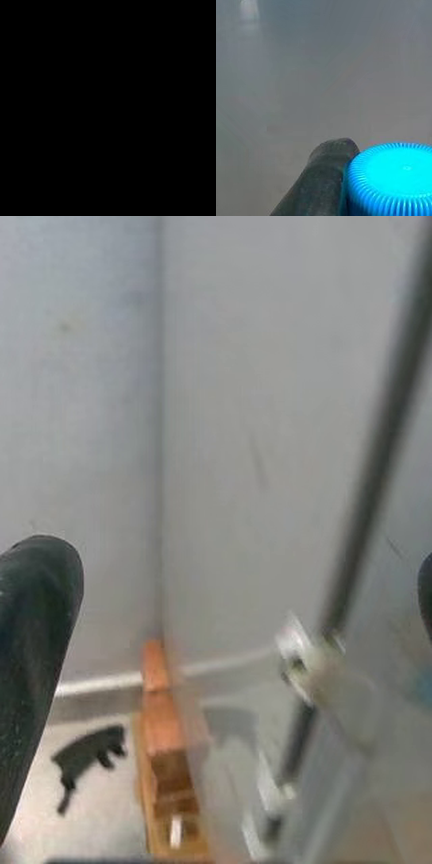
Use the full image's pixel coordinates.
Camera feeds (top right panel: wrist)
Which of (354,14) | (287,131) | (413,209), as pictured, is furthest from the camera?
(287,131)

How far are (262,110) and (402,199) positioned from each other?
221 mm

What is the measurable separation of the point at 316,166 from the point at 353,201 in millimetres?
11

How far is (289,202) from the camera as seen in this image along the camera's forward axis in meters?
0.065

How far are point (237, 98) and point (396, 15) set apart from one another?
133 millimetres

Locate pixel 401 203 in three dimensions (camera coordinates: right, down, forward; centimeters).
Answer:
(1.6, 1.9, 6.6)

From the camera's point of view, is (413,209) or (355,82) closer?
(413,209)

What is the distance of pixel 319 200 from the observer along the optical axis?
6.4 centimetres

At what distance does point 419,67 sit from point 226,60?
149 millimetres

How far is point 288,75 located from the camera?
26.1 centimetres

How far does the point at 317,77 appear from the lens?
0.871ft

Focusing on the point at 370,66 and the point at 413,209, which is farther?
the point at 370,66

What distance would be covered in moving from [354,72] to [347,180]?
19.8 cm

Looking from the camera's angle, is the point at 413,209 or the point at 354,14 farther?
the point at 354,14

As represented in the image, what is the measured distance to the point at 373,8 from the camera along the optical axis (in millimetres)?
239

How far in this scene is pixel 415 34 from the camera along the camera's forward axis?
0.257 m

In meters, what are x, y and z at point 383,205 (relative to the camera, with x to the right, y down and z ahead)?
(0.012, 0.020, 0.068)

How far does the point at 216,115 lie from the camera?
0.274m

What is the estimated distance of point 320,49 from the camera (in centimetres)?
25.1

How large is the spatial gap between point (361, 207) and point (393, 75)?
217mm

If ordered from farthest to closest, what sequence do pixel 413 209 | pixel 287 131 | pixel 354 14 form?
pixel 287 131, pixel 354 14, pixel 413 209

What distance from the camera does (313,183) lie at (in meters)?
0.069

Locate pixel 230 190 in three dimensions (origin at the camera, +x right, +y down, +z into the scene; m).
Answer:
(-0.087, 0.078, 0.327)
